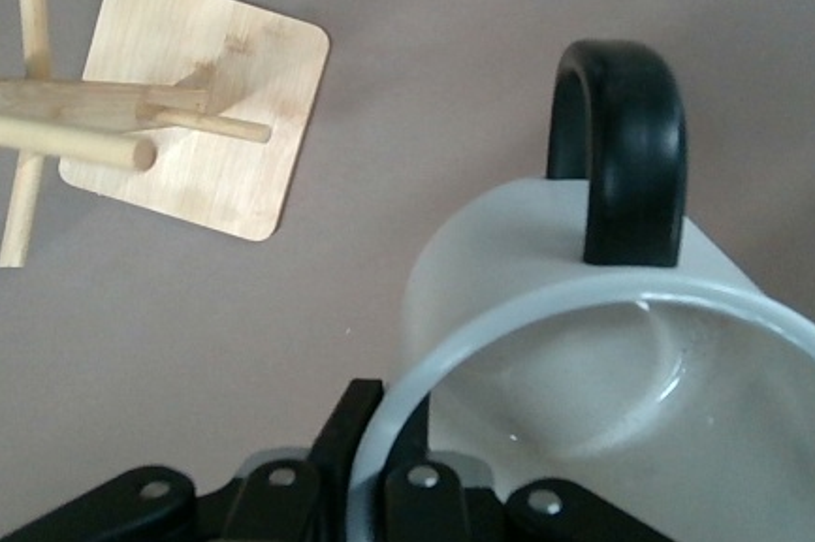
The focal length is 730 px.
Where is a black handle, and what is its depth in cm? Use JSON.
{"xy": [618, 132], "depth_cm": 12.1}
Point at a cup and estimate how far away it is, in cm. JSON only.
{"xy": [618, 364], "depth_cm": 20.1}
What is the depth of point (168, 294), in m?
0.54
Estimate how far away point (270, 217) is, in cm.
52.7
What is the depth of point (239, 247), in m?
0.54
